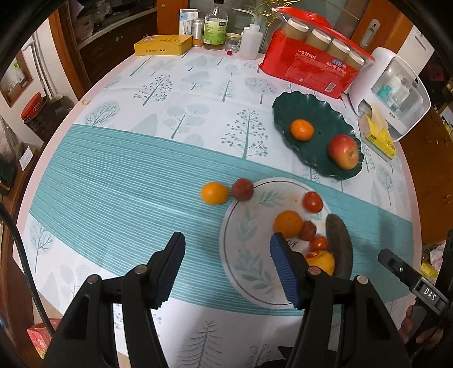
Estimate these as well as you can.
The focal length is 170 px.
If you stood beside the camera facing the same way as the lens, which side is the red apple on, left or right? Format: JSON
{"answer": "right"}
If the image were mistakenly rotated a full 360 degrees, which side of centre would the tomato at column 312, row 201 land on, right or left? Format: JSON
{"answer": "right"}
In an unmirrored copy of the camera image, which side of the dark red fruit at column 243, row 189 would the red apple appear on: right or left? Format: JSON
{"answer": "right"}
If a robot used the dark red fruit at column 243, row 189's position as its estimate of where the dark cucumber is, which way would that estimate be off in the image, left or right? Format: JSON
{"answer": "left"}
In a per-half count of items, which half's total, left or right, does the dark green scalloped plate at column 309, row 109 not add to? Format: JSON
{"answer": "left"}
